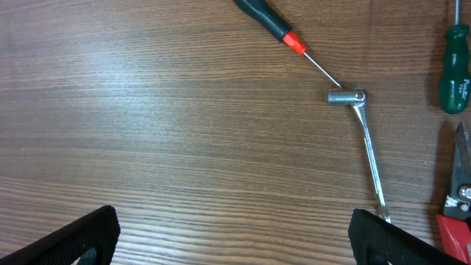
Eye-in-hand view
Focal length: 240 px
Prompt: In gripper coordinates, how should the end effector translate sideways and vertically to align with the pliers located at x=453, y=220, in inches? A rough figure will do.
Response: right by 7 in, down by 3 in

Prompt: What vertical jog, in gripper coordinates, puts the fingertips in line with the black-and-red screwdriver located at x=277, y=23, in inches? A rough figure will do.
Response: up by 3 in

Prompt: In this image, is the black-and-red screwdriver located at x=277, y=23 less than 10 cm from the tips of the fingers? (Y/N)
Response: N

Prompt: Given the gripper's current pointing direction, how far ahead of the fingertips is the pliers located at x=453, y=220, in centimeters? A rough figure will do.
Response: about 8 cm

